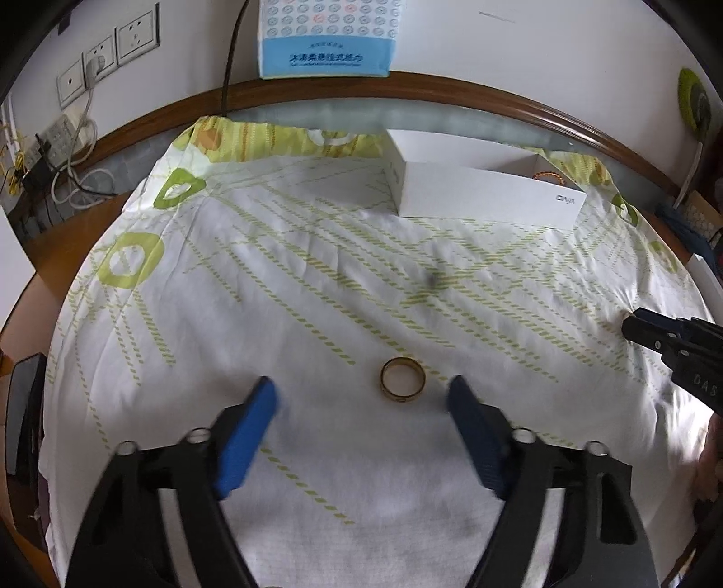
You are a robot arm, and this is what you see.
Question: I need to know if the point at column 251, row 408 is closer than 4 cm to the camera.
Options: No | Yes
Answer: No

Question: I need to know if the point at column 310, row 104 is closer than 14 cm to the camera.
Options: No | Yes
Answer: No

Question: I need to know if the point at column 145, row 240 is closer than 30 cm to the camera.
Options: No | Yes
Answer: Yes

Question: I need to know if the point at column 388, row 521 is closer than 5 cm to the camera.
Options: Yes | No
Answer: No

Question: I need to know if the point at column 479, row 88 is closer than 10 cm to the camera.
Options: No | Yes
Answer: No

Question: I need to know if the point at column 359, row 265 is closer than 7.4 cm to the camera.
Options: No | Yes
Answer: No

Question: How far away from the viewer does the point at column 296, row 468 sit?
Options: 5 cm | 10 cm | 22 cm
Answer: 10 cm

Question: Quick check: how far is the point at column 296, row 468 from the point at column 388, row 521?
Options: 13 cm | 8 cm | 4 cm
Answer: 4 cm

